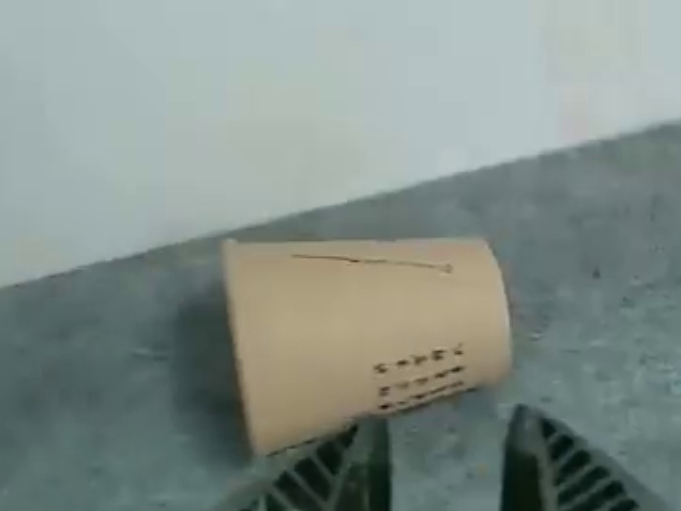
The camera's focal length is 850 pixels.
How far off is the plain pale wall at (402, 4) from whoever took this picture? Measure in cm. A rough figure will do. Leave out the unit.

36

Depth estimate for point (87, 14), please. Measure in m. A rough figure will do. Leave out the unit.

0.34

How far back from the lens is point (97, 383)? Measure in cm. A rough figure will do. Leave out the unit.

37

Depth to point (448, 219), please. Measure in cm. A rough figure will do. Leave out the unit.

41

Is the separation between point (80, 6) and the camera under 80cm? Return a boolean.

True

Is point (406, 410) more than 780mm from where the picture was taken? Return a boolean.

False

